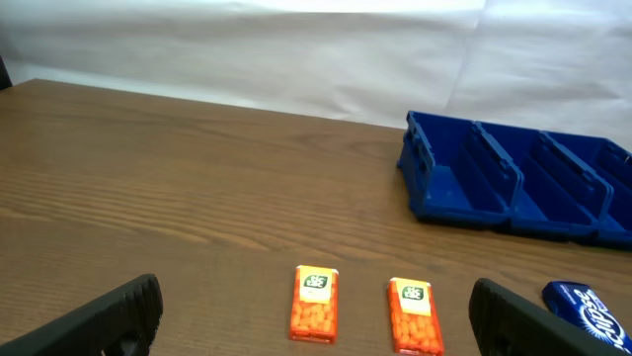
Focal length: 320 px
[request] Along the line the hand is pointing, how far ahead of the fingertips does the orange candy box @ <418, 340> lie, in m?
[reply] 0.102 m more.
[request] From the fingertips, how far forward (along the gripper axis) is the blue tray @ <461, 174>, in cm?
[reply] Estimated 35.7 cm.
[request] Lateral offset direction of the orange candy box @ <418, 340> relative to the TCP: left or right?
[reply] I'm going with right.
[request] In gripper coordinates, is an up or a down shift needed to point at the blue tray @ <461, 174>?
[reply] In the tool frame, the vertical direction toward the blue tray @ <461, 174> is down.
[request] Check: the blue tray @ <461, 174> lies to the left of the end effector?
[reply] no
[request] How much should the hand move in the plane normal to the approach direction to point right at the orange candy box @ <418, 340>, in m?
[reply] Go 0.079 m to the right and 0.151 m down.
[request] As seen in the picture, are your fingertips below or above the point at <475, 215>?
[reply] The fingertips appear below the point at <475, 215> in the picture.
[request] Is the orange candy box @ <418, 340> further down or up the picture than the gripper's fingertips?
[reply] In the picture, the orange candy box @ <418, 340> appears further down.
